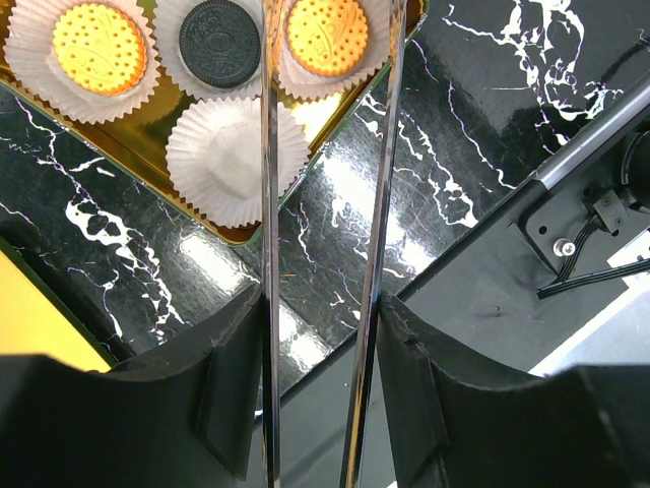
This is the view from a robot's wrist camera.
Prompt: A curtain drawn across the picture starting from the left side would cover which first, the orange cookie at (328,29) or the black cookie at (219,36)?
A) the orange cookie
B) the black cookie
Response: B) the black cookie

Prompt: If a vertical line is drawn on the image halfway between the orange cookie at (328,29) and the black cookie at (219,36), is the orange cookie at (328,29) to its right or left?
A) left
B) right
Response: B) right

